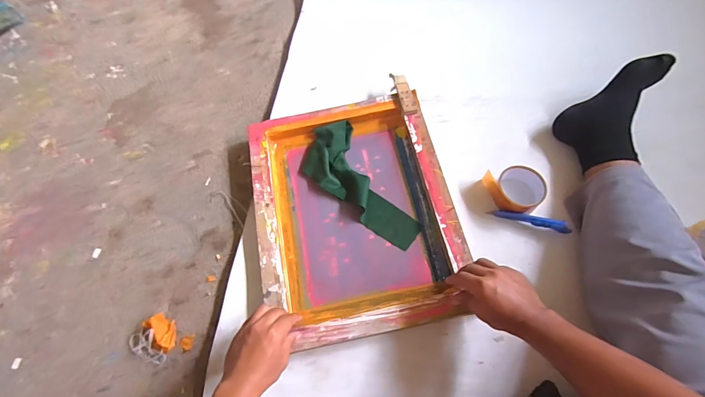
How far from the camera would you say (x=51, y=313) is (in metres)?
0.658

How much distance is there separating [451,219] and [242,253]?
40.3cm

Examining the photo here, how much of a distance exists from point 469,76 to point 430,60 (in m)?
0.097

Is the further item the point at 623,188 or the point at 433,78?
the point at 433,78

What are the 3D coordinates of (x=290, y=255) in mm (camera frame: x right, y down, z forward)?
(-119, 108, 687)

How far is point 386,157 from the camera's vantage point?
75.3cm

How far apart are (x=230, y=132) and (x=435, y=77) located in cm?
48.7

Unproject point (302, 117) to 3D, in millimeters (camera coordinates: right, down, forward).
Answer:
(-107, -173, 766)

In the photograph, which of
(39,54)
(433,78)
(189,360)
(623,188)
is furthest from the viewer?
(39,54)

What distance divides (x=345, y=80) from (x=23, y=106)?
802mm

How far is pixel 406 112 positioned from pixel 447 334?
0.440 m

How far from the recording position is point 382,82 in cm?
83.7

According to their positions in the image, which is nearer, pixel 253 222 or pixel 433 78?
pixel 253 222

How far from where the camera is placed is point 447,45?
2.699 ft

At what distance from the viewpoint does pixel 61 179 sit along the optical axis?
78.0 cm

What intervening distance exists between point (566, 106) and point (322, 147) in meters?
0.508

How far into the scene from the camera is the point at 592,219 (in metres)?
0.595

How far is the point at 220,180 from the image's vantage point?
2.541 ft

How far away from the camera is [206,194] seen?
2.497ft

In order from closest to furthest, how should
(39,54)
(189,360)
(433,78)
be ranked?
1. (189,360)
2. (433,78)
3. (39,54)

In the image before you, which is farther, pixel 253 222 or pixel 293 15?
pixel 293 15

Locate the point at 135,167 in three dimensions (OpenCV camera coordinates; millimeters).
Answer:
(-477, -68, 790)

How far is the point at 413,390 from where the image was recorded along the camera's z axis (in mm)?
575
